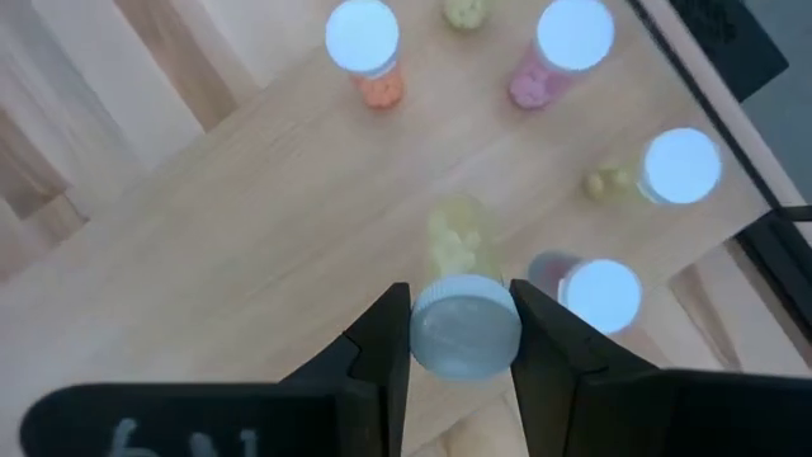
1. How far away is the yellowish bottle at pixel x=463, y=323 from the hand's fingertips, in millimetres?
22
